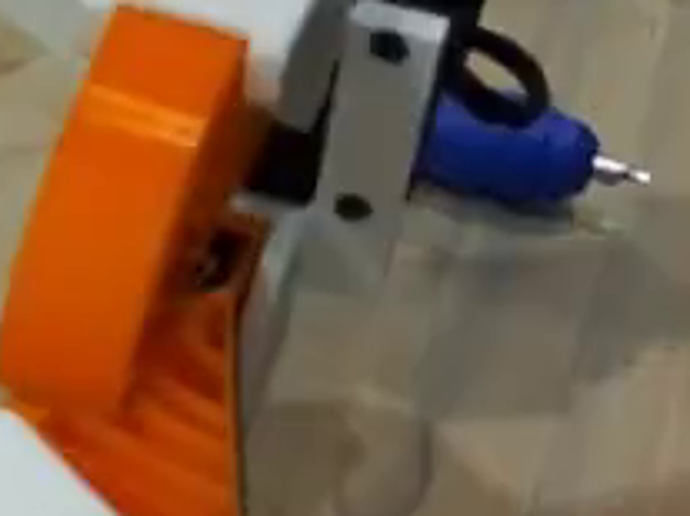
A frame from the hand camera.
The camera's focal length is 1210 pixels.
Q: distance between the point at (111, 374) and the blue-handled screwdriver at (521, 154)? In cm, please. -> approx 42.8 cm
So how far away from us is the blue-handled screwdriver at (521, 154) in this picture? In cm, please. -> Looks like 52.2 cm.
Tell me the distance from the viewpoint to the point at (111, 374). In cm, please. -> Approximately 10.9 cm.
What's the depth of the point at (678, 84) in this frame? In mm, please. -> I'd say 691 mm.
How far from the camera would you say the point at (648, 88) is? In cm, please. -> The depth is 67.9 cm.
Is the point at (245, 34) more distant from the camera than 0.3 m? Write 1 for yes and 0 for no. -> 0
